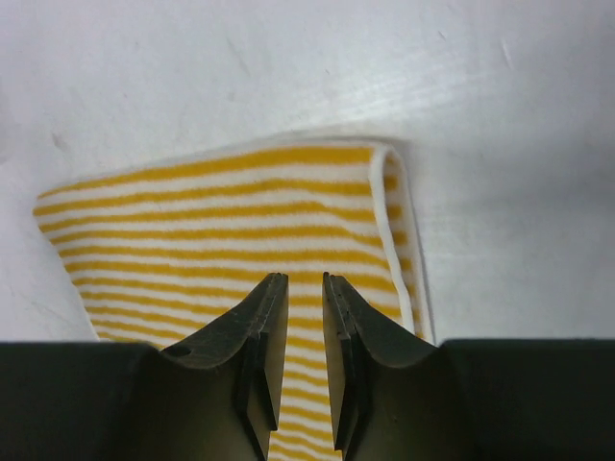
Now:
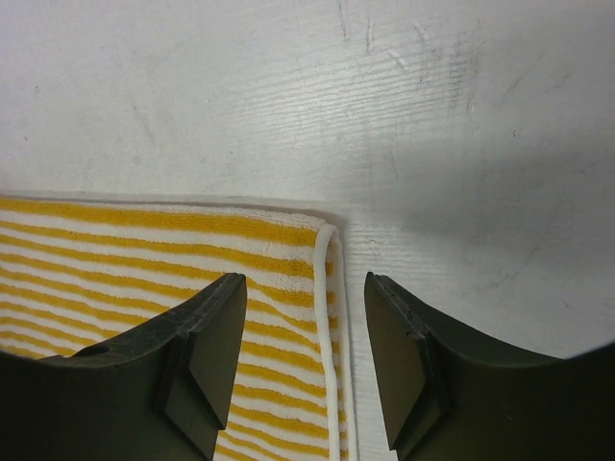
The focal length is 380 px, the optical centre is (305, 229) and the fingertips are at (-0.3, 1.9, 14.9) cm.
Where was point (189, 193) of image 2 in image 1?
[283, 122]
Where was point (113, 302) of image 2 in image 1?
[194, 256]
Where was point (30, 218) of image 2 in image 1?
[119, 188]
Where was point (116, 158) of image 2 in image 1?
[211, 99]
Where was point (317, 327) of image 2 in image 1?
[383, 243]
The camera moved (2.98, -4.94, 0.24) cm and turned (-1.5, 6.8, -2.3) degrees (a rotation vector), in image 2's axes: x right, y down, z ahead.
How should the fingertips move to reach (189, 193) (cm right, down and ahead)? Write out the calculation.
In image 1: (283, 122)
Lens distortion: small
With the camera's turn undone = (283, 122) rotated by (1.5, -6.8, 2.3) degrees = (242, 108)
Disparity in y = 108 - 193 = -85 px
Pixels from centre = 108 - 229 = -121 px
Depth = (focal length * move down - pixels from centre * move ahead) / disparity = (380 * (-4.94) - (-121) * 0.24) / (-85) = (-1877.2 - (-29.04)) / (-85) = -1848.16 / (-85) = 21.7 cm
Right of the camera = (x - centre x) * depth / focal length = (189 - 305) * 21.7 / 380 = -6.6 cm
Down from the camera = (y - centre y) * depth / focal length = (193 - 229) * 21.7 / 380 = -2.1 cm
Offset = (right, down, depth) - fingertips = (-6.6, -2.1, 21.7) - (-0.3, 1.9, 14.9) = (-6.3, -4.0, 6.8) cm
Would closing now pinch that exact spot? no
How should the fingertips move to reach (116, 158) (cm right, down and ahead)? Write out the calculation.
In image 1: (211, 99)
Lens distortion: small
With the camera's turn undone = (211, 99) rotated by (1.5, -6.8, 2.3) degrees = (166, 78)
Disparity in y = 78 - 158 = -80 px
Pixels from centre = 78 - 229 = -151 px
Depth = (focal length * move down - pixels from centre * move ahead) / disparity = (380 * (-4.94) - (-151) * 0.24) / (-80) = (-1877.2 - (-36.24)) / (-80) = -1840.96 / (-80) = 23.0 cm
Right of the camera = (x - centre x) * depth / focal length = (116 - 305) * 23.0 / 380 = -11.4 cm
Down from the camera = (y - centre y) * depth / focal length = (158 - 229) * 23.0 / 380 = -4.3 cm
Offset = (right, down, depth) - fingertips = (-11.4, -4.3, 23.0) - (-0.3, 1.9, 14.9) = (-11.1, -6.2, 8.1) cm
Would closing now pinch that exact spot? no
